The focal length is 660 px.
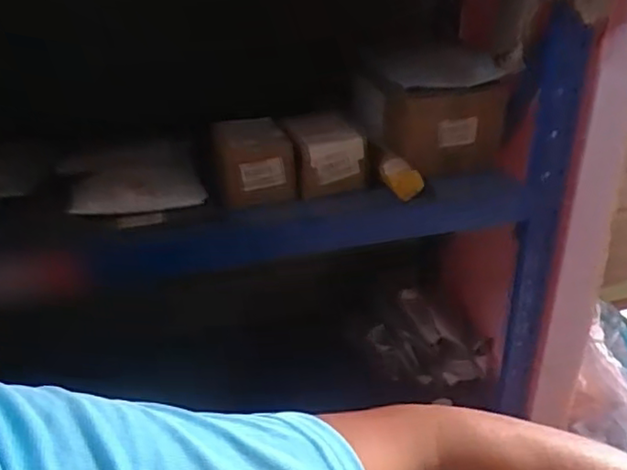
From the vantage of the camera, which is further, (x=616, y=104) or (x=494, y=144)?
(x=494, y=144)

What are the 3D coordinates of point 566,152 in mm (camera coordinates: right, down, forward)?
(337, -111, 874)

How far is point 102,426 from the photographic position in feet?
0.825

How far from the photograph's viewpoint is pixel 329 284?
1281mm

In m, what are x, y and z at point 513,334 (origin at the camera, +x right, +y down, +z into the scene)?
(0.316, 0.157, 1.033)

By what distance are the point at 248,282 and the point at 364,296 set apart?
0.772 feet

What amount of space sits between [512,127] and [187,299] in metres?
0.754

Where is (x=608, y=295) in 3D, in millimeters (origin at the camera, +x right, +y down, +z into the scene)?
(718, 148, 1596)

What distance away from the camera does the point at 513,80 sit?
877 mm

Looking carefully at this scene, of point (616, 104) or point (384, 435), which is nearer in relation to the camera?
point (384, 435)

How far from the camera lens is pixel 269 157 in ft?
2.775

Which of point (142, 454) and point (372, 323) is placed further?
point (372, 323)

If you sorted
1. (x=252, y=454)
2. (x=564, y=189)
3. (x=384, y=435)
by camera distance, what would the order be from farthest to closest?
1. (x=564, y=189)
2. (x=384, y=435)
3. (x=252, y=454)

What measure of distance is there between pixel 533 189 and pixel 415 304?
0.391 metres

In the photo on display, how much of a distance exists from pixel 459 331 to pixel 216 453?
0.983 meters

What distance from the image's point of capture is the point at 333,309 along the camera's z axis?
4.233ft

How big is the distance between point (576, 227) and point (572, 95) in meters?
0.185

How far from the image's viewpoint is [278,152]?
2.776 ft

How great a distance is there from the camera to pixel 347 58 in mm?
1180

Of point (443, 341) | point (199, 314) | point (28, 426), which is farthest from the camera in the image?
point (199, 314)

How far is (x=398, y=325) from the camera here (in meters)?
1.245

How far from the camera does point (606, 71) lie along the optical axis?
80.1cm

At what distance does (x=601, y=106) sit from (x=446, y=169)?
22.5 cm
